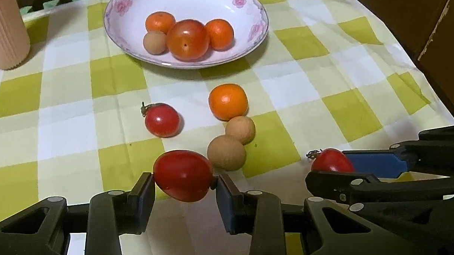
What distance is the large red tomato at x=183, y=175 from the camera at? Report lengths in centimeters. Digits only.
14.5
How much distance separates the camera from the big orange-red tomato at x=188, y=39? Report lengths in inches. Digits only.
10.2
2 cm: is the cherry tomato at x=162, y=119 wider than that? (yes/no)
yes
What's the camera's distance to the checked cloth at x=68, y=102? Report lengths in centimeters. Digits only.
25.8
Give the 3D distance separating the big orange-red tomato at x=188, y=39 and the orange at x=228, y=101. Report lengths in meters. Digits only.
0.073
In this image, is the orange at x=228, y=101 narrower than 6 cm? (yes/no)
yes
